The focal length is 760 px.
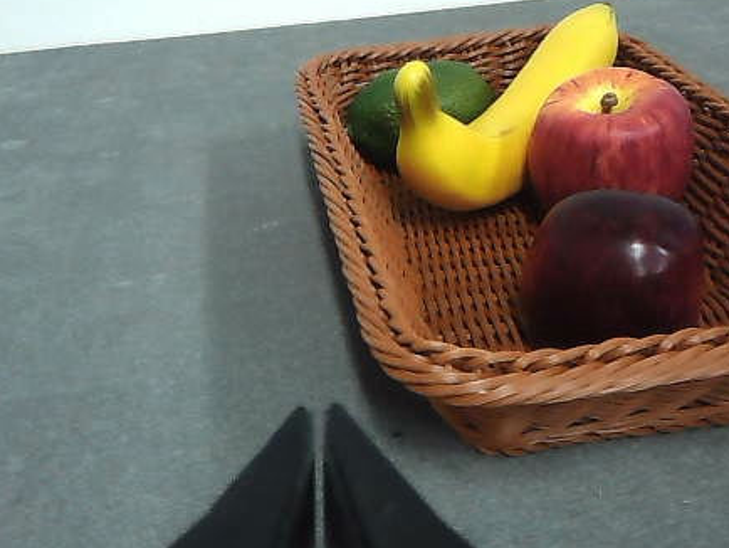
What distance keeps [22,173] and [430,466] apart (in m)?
0.333

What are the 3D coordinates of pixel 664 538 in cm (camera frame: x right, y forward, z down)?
(9.2, 24.4, 8.1)

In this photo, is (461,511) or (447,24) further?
(447,24)

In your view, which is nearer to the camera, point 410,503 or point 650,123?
point 410,503

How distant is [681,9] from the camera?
2.197 ft

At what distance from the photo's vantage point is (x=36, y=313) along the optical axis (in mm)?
347

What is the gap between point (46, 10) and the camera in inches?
25.39

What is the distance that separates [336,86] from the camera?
1.418ft

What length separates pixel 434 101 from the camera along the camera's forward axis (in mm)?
318

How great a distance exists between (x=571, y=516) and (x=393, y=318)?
87 millimetres

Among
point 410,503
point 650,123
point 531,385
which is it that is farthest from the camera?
point 650,123

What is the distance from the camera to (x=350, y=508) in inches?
3.58

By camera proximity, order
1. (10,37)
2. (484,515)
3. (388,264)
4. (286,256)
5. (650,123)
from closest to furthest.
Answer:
(484,515) → (388,264) → (650,123) → (286,256) → (10,37)

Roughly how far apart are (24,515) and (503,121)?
0.265 metres

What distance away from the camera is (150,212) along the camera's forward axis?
1.375ft

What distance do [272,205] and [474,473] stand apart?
0.208 meters

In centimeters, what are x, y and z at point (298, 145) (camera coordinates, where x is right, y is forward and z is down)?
(-4.2, 48.4, -8.3)

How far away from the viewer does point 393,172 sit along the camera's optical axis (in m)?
0.426

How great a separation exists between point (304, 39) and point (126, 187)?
280 mm

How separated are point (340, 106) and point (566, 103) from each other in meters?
0.137

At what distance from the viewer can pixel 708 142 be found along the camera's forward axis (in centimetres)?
35.7

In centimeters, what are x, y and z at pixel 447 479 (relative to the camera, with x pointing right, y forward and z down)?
(2.8, 26.3, 6.9)
